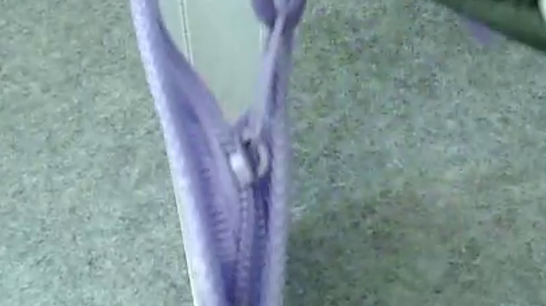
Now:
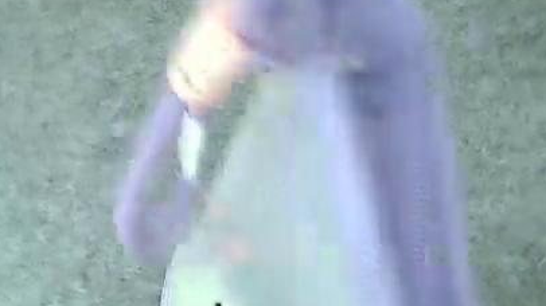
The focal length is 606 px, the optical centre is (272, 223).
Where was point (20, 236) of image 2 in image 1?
out of view
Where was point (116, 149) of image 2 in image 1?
[146, 217]
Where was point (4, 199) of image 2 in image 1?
[51, 293]
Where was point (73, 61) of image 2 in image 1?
[85, 135]
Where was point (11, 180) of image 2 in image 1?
[53, 273]
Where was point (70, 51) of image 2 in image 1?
[80, 126]
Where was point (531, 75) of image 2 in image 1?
out of view
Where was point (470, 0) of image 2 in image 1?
out of view
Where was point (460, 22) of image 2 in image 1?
out of view
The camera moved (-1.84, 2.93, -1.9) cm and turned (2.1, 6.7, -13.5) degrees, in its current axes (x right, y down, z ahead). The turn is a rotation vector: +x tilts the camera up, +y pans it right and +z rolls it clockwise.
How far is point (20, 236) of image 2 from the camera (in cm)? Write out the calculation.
Match in image 1: out of view, so can't triangulate
Estimated depth ≈ 32.3 cm
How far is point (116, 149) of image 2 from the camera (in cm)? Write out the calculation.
Match in image 1: (146, 217)
Lens distortion: small
With the camera's turn undone = (146, 217) rotated by (-2.1, -6.7, 13.5) degrees = (73, 201)
Disparity in y = 201 - 149 = 52 px
Pixels from centre = 201 - 223 = -22 px
Depth = (focal length · move down - pixels from centre · move ahead) / disparity = (606 · 2.93 - (-22) · (-1.9)) / 52 = (1775.58 - 41.8) / 52 = 1733.78 / 52 = 33.3 cm
